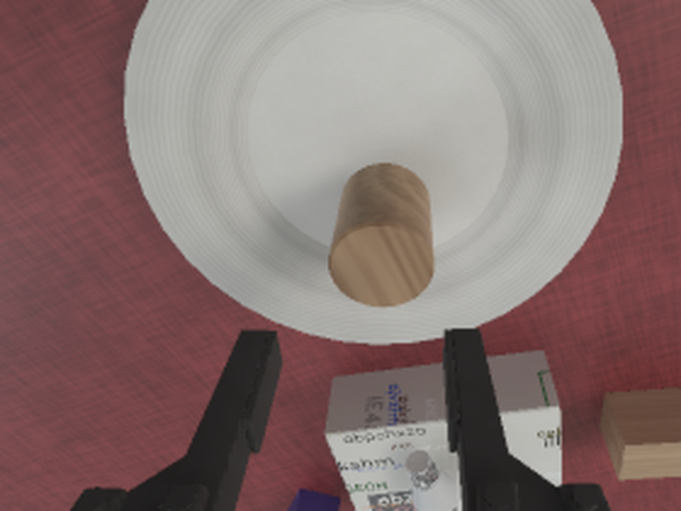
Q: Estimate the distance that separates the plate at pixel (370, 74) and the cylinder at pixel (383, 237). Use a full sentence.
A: The real-world distance between the plate at pixel (370, 74) and the cylinder at pixel (383, 237) is approximately 5.6 cm.
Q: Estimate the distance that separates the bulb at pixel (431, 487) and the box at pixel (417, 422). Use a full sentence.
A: The real-world distance between the bulb at pixel (431, 487) and the box at pixel (417, 422) is approximately 2.8 cm.
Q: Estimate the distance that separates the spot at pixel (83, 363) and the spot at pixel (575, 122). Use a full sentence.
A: The real-world distance between the spot at pixel (83, 363) and the spot at pixel (575, 122) is approximately 24.4 cm.
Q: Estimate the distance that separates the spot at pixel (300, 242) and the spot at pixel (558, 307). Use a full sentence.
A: The real-world distance between the spot at pixel (300, 242) and the spot at pixel (558, 307) is approximately 11.6 cm.
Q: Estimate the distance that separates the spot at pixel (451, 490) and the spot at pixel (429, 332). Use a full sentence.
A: The real-world distance between the spot at pixel (451, 490) and the spot at pixel (429, 332) is approximately 7.2 cm.
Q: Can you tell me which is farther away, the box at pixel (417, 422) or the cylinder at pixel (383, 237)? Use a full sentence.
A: Comparing the box at pixel (417, 422) with the cylinder at pixel (383, 237), the object at greater depth is the box.
